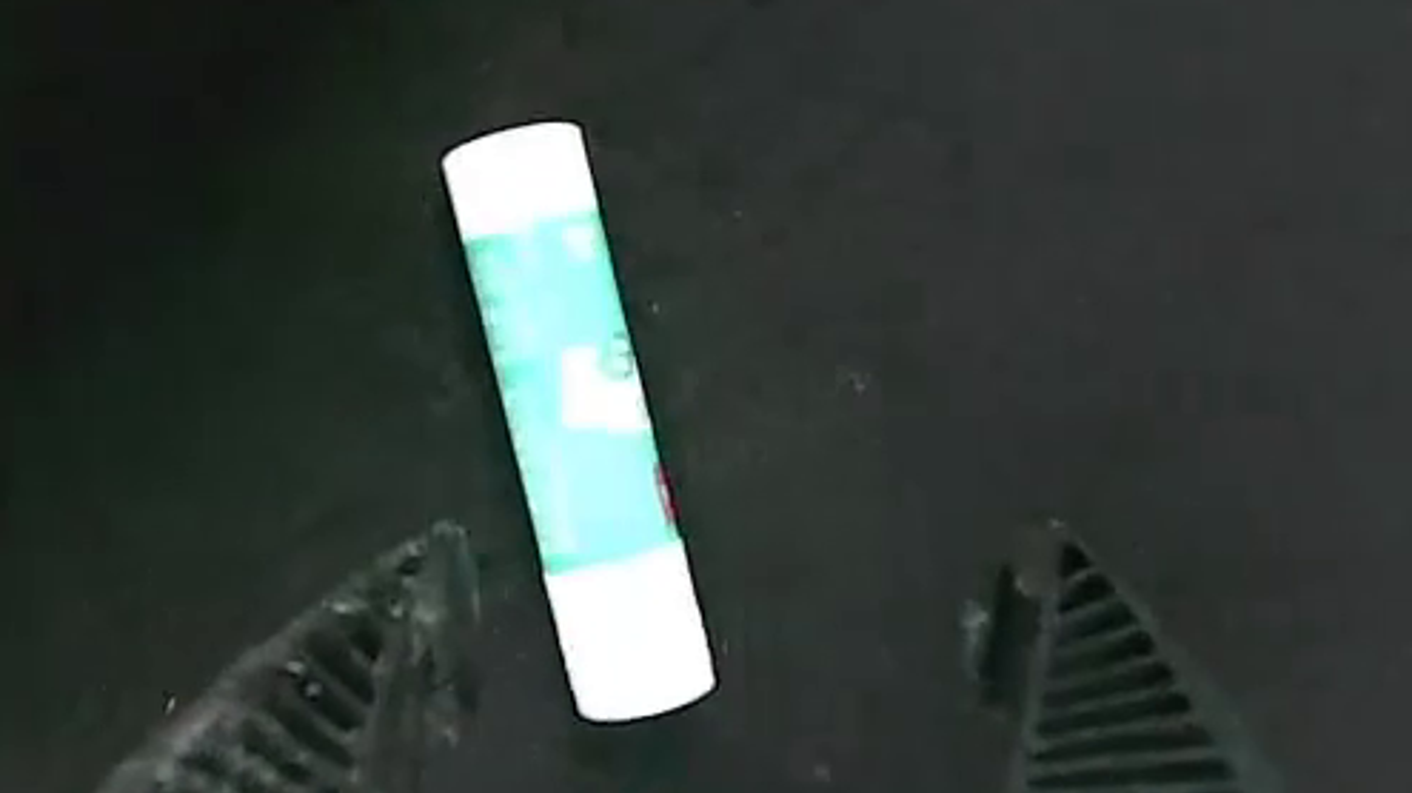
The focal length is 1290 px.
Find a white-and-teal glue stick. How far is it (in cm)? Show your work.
Position in the image: (571, 429)
Edges: (507, 128), (652, 715)
Size in pixels = √((652 - 507)² + (715 - 128)²) = 605 px
True size ≈ 8.7 cm
Depth = focal length · true size / size in pixels = 1290 · 8.7 / 605 = 18.6 cm
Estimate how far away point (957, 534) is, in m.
0.212
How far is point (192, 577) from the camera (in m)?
0.186
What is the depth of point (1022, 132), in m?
0.221
